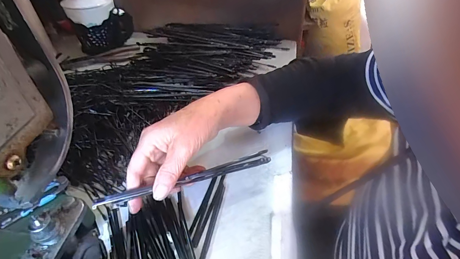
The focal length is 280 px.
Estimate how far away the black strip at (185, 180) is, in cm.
29.4
